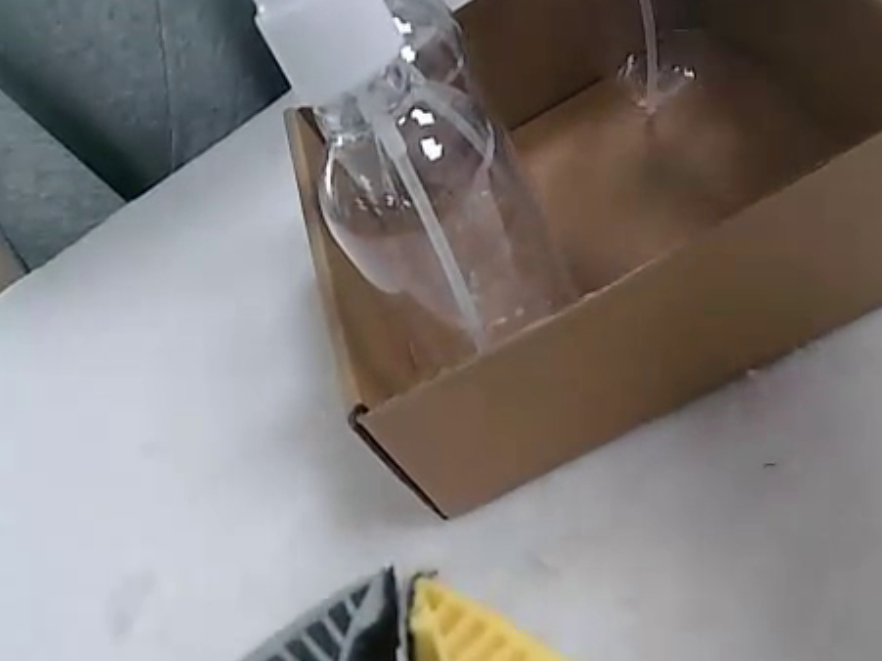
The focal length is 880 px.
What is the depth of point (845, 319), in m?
0.227
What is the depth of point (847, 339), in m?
0.225
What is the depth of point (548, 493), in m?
0.240
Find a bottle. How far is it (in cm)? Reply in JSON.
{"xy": [429, 208], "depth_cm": 20.1}
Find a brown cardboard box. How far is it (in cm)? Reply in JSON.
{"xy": [812, 178], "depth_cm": 20.0}
